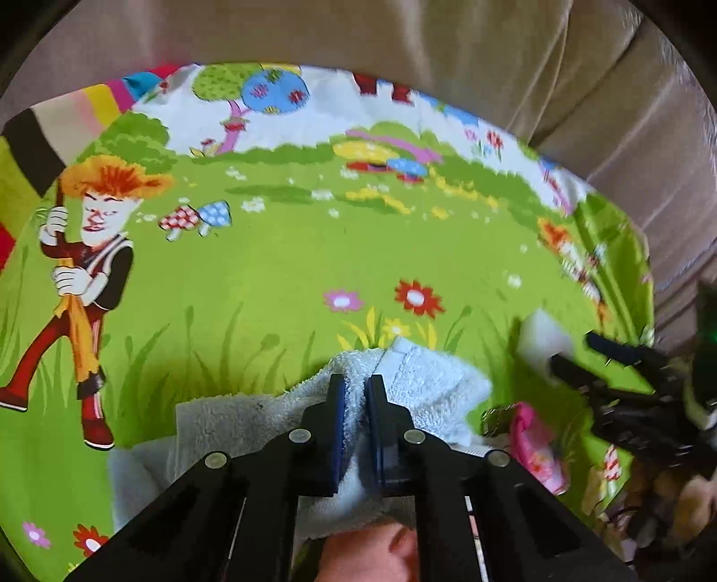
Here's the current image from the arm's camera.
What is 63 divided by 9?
63 divided by 9 is 7.
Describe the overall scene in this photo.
A black gripper reaches over a pale towel lying on a bright green sheet printed with cartoon figures, flowers and mushrooms. A pink item and a small white object lie to the right, near another black robotic gripper. Brownish fabric fills the background.
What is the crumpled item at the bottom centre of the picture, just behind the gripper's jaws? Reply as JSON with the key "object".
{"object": "towel"}
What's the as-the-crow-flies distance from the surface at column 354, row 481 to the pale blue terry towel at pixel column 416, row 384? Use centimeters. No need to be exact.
7 centimetres.
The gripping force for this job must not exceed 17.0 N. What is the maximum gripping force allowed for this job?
The maximum gripping force allowed is 17.0 N.
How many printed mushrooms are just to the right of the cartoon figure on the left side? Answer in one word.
Two
